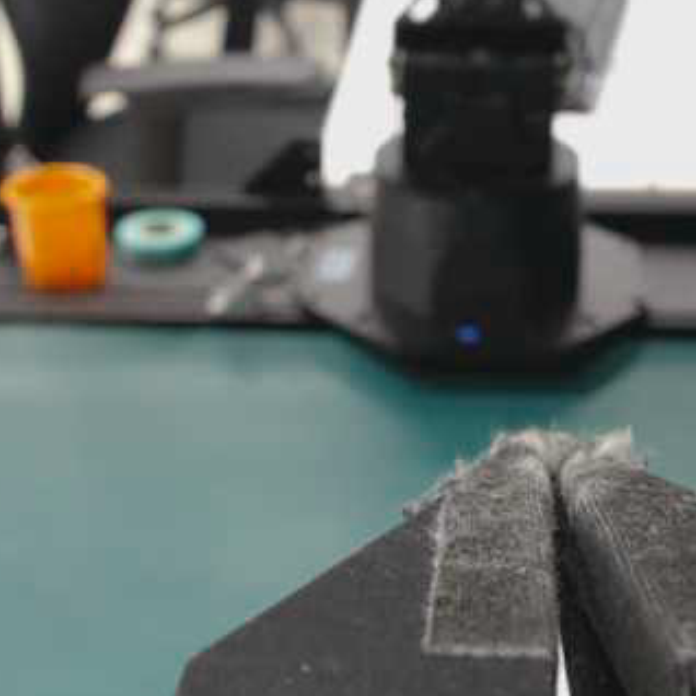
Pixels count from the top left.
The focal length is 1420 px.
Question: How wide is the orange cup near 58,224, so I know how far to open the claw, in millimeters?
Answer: Around 59 mm.

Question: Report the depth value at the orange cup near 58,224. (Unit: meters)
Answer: Around 0.858 m.

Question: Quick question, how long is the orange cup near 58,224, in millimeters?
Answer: Around 82 mm.

